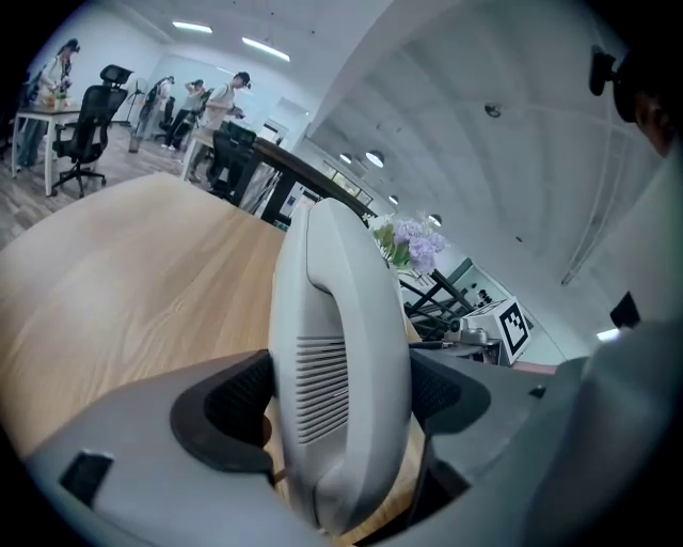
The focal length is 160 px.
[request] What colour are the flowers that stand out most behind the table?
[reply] Light purple
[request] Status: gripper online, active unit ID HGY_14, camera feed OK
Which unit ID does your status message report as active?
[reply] HGY_14
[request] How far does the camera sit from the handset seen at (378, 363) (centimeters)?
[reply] 7.5cm
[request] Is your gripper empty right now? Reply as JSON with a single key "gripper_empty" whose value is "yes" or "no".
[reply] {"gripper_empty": "no"}
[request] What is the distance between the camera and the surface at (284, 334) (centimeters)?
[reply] 9.1cm
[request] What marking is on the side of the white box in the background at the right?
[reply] A black-and-white square fiducial marker
